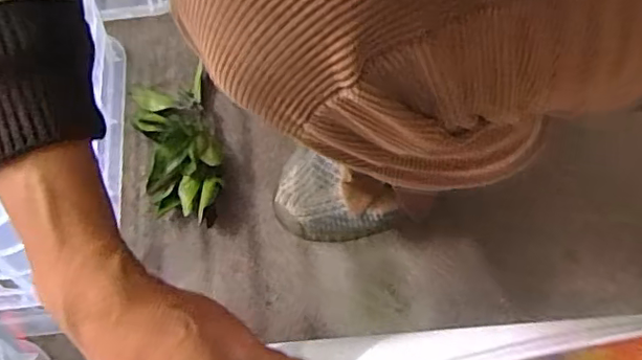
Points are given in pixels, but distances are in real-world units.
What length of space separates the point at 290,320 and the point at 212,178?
5.38 inches

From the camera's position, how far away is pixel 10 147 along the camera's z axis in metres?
0.249

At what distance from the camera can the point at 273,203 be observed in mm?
509

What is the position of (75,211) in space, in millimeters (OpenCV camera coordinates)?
(-104, 14, 256)

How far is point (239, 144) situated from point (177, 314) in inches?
11.90

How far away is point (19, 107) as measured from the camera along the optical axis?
251mm

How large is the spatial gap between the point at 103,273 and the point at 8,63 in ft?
0.313

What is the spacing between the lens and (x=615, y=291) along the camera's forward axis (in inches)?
18.57

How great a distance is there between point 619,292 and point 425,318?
0.495 feet

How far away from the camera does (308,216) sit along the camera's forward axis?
483 mm

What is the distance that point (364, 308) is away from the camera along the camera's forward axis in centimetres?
46.8

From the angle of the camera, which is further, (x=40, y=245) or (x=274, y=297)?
(x=274, y=297)

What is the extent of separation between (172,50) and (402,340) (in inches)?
15.58

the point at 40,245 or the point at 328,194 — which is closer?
the point at 40,245

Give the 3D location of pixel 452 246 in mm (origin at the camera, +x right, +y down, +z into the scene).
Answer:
(110, 55, 509)

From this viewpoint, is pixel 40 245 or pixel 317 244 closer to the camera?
pixel 40 245

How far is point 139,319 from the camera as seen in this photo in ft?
0.851

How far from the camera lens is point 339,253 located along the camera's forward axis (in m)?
0.495

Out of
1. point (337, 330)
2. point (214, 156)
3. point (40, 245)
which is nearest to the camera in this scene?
point (40, 245)

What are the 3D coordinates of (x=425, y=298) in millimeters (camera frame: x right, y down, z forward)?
(81, 92, 471)

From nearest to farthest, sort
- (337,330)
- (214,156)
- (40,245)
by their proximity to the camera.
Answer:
(40,245) → (337,330) → (214,156)

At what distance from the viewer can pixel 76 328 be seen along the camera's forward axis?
0.259 meters

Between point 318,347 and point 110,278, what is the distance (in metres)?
0.145
